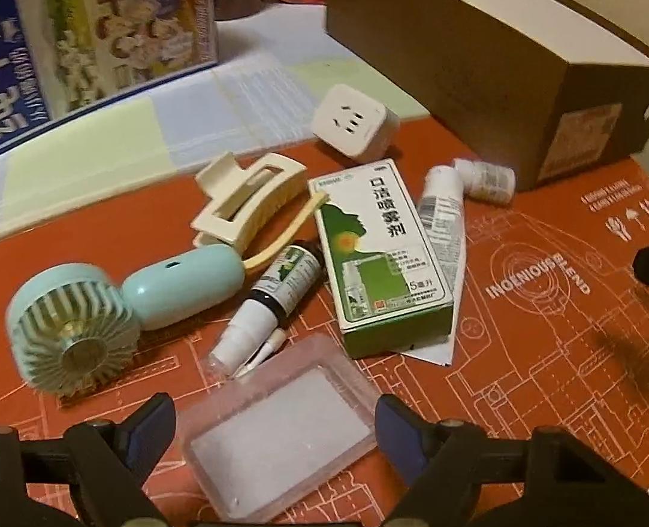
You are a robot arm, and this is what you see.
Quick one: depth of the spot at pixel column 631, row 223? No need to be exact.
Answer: Around 33 cm.
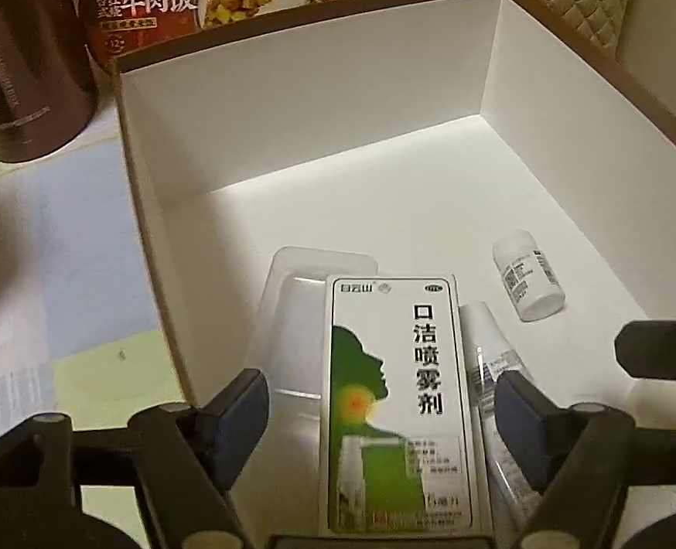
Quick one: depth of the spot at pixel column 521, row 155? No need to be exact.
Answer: Around 38 cm.
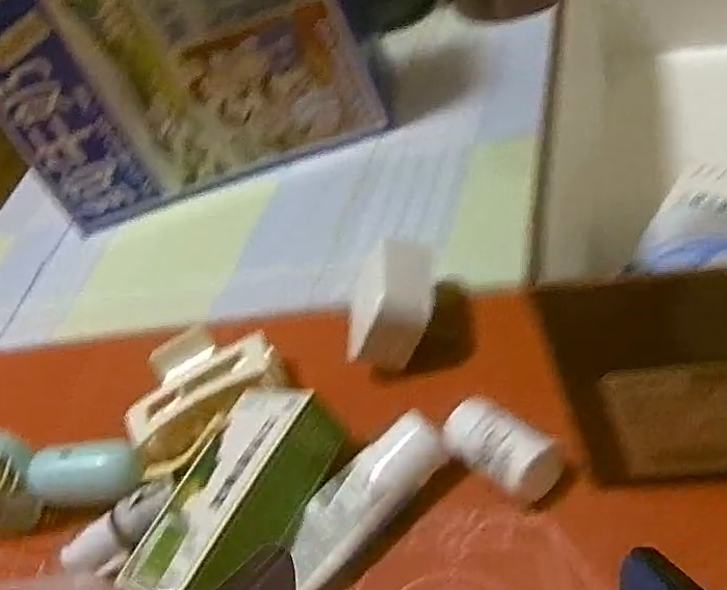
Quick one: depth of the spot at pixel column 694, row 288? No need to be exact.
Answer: Around 21 cm.
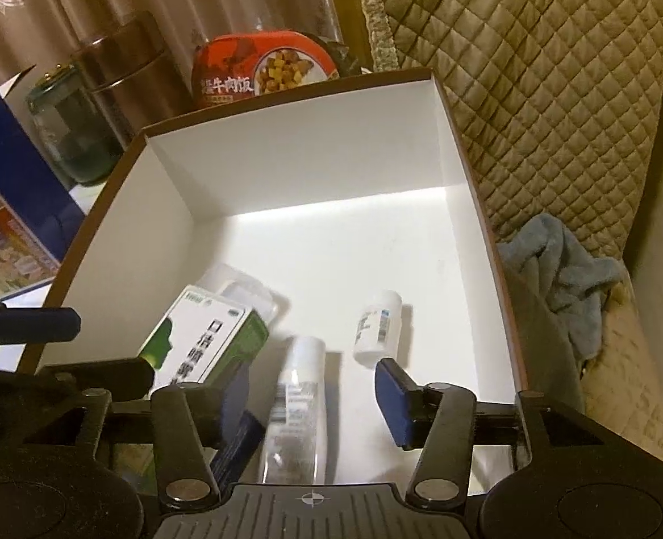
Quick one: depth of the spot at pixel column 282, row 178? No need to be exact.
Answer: Around 36 cm.
